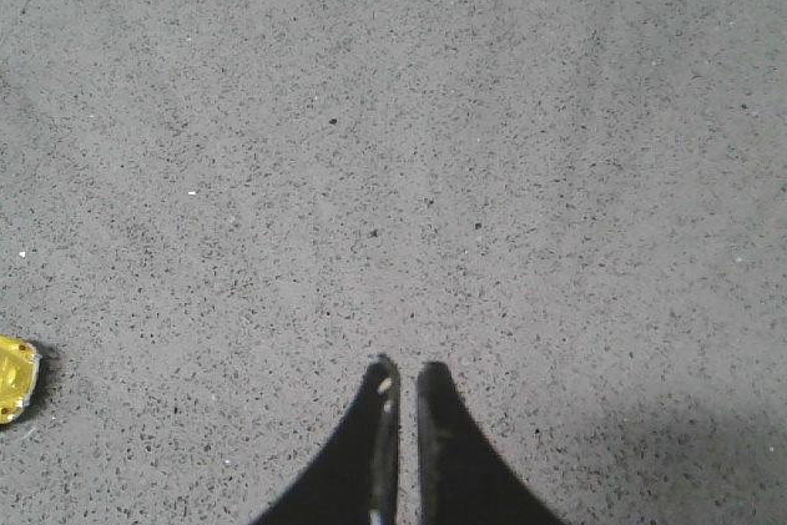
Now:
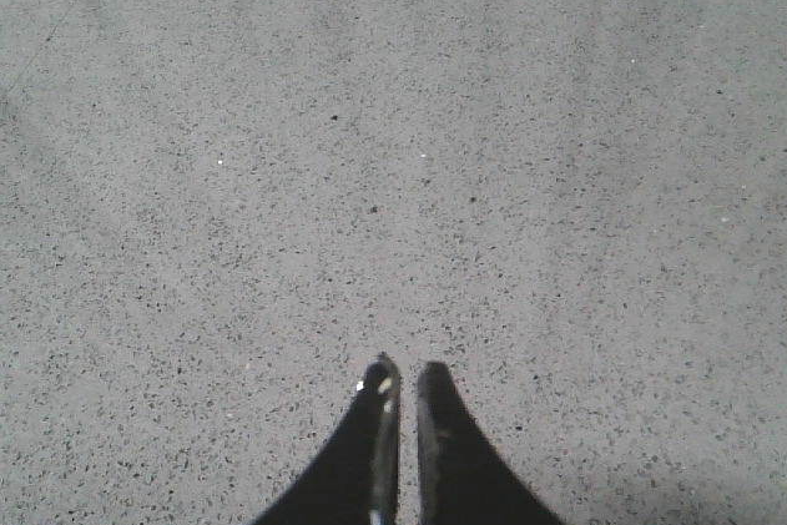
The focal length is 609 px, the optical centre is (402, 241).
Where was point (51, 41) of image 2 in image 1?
[27, 15]
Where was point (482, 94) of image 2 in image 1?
[490, 98]
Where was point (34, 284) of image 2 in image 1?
[23, 308]
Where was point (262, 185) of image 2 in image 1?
[257, 200]
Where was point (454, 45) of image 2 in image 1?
[462, 36]
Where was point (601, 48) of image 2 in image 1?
[620, 45]
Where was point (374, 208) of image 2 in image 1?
[375, 232]
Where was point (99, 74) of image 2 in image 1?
[80, 57]
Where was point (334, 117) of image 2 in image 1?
[333, 121]
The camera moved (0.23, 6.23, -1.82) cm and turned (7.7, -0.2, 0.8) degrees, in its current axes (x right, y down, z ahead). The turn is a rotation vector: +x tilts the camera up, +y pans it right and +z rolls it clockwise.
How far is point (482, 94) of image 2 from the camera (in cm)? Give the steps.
Same point in image 1: (490, 98)
Lens distortion: small
Corrected for the turn = (490, 98) rotated by (-7.7, 0.2, -0.8) degrees = (489, 181)
Parallax in y = 181 - 94 = 87 px
Pixels from centre = 181 - 241 = -60 px
Depth = (focal length * move down - pixels from centre * move ahead) / parallax = (609 * 6.23 - (-60) * (-1.82)) / 87 = (3794.07 - 109.2) / 87 = 3684.87 / 87 = 42.4 cm
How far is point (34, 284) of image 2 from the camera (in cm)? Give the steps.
Same point in image 1: (23, 308)
Lens distortion: small
Corrected for the turn = (23, 308) rotated by (-7.7, 0.2, -0.8) degrees = (18, 398)
Parallax in y = 398 - 284 = 114 px
Pixels from centre = 398 - 241 = 157 px
Depth = (focal length * move down - pixels from centre * move ahead) / parallax = (609 * 6.23 - 157 * (-1.82)) / 114 = (3794.07 - (-285.74)) / 114 = 4079.81 / 114 = 35.8 cm
